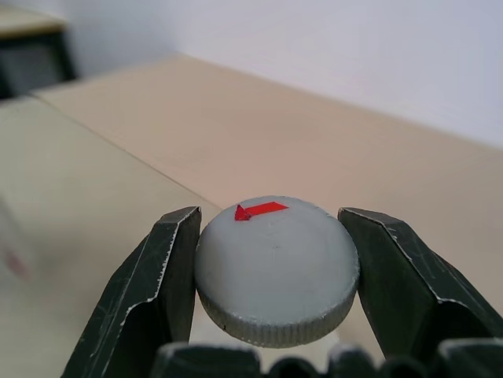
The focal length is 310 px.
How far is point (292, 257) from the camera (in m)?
0.083
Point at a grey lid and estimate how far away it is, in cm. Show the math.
Location: (277, 273)
Endpoints: (195, 271), (358, 271)
Size in pixels = 358 - 195 = 163 px
Physical size ≈ 4.4 cm
Distance = focal length · physical size / size in pixels = 310 · 4.4 / 163 = 8.4 cm
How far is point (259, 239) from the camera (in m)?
0.088
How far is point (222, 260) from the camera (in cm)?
8.5
